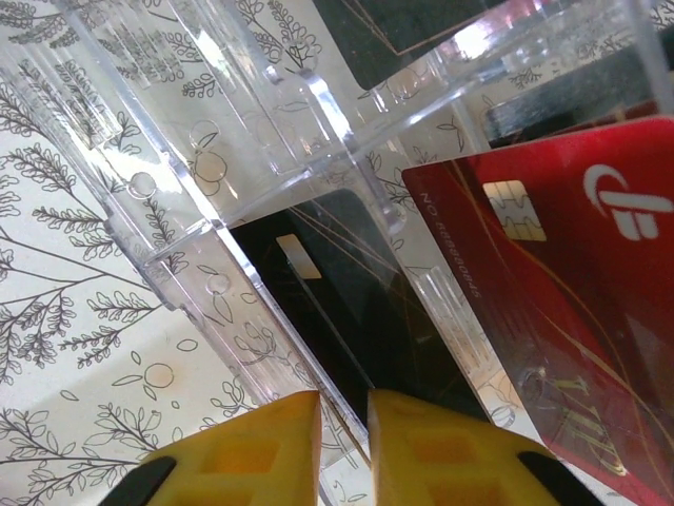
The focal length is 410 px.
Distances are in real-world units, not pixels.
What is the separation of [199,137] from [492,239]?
8.9cm

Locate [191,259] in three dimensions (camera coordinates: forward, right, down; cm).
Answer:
(12.8, -4.6, 0.2)

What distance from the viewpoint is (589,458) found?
9.0 centimetres

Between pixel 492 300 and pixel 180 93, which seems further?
pixel 180 93

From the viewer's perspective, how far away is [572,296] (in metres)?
0.065

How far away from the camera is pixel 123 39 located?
0.112m

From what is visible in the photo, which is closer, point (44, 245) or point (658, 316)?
point (658, 316)

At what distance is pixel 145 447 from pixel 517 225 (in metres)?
0.138

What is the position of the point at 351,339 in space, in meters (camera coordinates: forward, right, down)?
(0.088, 0.002, 0.019)

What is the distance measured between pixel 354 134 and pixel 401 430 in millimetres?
88

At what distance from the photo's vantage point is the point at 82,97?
0.113 metres

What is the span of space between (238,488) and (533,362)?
0.206ft

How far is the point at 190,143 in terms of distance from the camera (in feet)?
0.396

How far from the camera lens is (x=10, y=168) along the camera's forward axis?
0.372 feet

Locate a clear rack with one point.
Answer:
[211, 158]

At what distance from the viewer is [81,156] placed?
116 millimetres

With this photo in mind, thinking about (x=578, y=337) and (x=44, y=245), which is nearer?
(x=578, y=337)

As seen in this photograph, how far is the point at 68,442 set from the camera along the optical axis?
132 mm
